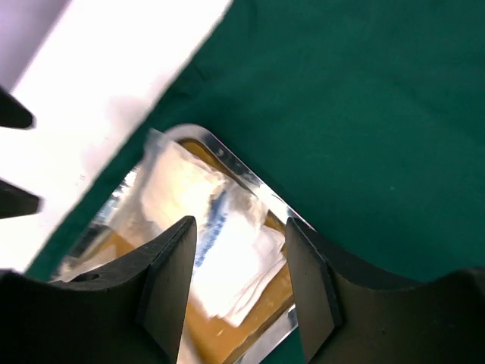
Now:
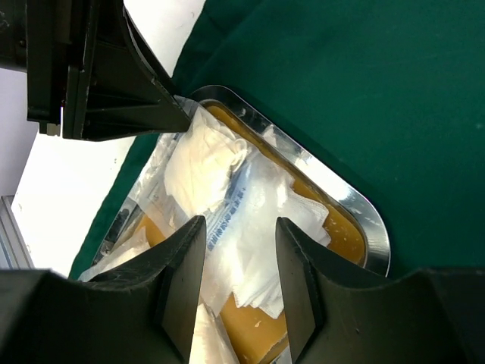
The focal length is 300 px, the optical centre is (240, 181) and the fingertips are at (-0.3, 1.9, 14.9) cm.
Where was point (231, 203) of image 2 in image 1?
[213, 226]
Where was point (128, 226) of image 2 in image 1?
[95, 243]
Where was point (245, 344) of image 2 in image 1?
[208, 351]
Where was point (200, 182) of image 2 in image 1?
[181, 207]
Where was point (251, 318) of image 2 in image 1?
[214, 328]
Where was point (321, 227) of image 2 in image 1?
[279, 252]
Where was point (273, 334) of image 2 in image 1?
[234, 340]
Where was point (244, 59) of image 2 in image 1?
[222, 108]
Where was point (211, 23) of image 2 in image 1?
[197, 72]
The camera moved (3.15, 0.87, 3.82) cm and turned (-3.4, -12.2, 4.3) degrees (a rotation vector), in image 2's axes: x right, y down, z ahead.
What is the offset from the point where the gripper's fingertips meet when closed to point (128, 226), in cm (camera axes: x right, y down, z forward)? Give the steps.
Same point in image 1: (95, 243)
Lens distortion: small
With the camera's turn undone = (95, 243) rotated by (3.4, 12.2, -4.3) degrees = (172, 228)
Disparity in x = 172 - 128 = 44 px
Pixels from centre = 172 - 240 = -68 px
Depth = (focal length * move right - pixels from centre * move ahead) / disparity = (300 * 3.15 - (-68) * 3.82) / 44 = (945 - (-259.76)) / 44 = 1204.76 / 44 = 27.4 cm
Right of the camera ~ -10.3 cm
Down from the camera ~ 4.2 cm
Offset = (right, down, depth) - fingertips = (-10.3, 4.2, 27.4) - (-0.3, 1.9, 14.9) = (-10.0, 2.3, 12.5) cm
Between the fingers? no
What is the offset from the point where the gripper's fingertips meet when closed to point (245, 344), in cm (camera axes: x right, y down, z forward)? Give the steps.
Same point in image 1: (208, 351)
Lens distortion: small
With the camera's turn undone = (208, 351) rotated by (3.4, 12.2, -4.3) degrees = (284, 328)
Disparity in x = 284 - 245 = 39 px
Pixels from centre = 284 - 240 = 44 px
Depth = (focal length * move right - pixels from centre * move ahead) / disparity = (300 * 3.15 - 44 * 3.82) / 39 = (945 - 168.08) / 39 = 776.92 / 39 = 19.9 cm
Right of the camera ~ 0.3 cm
Down from the camera ~ 11.0 cm
Offset = (right, down, depth) - fingertips = (0.3, 11.0, 19.9) - (-0.3, 1.9, 14.9) = (0.6, 9.1, 5.0) cm
Between the fingers? no
